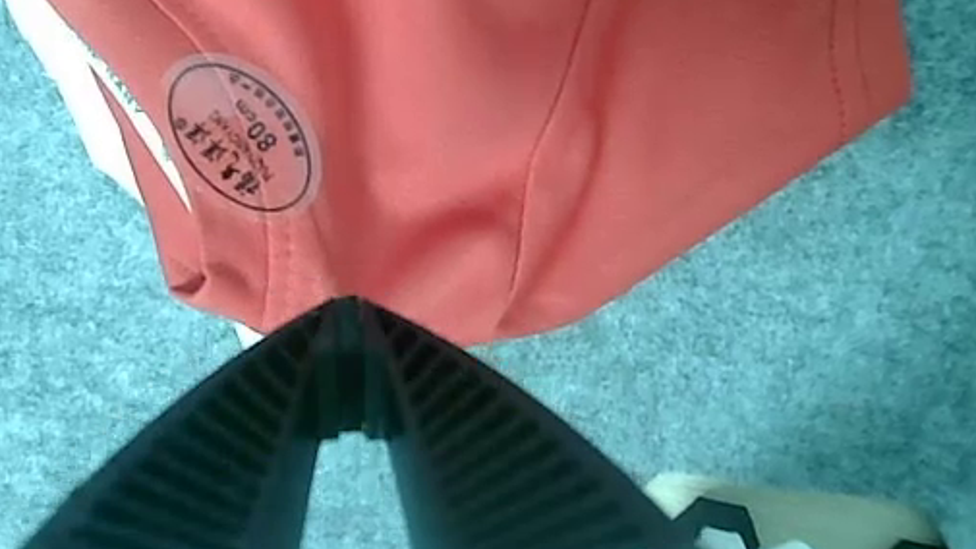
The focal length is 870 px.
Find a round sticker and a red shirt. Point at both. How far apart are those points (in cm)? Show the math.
Round sticker: pixel (244, 134), depth: about 17.1 cm
Red shirt: pixel (435, 0), depth: about 18.1 cm
Offset in the image plane: about 4.7 cm
Depth offset = 18.1 - 17.1 = 1.0 cm
Total distance = sqrt(offset in the image plane^2 + depth offset^2) = sqrt(4.7^2 + 1.0^2) = 4.8 cm
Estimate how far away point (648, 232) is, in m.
0.205
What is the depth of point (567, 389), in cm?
23.3
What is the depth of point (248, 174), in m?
0.171
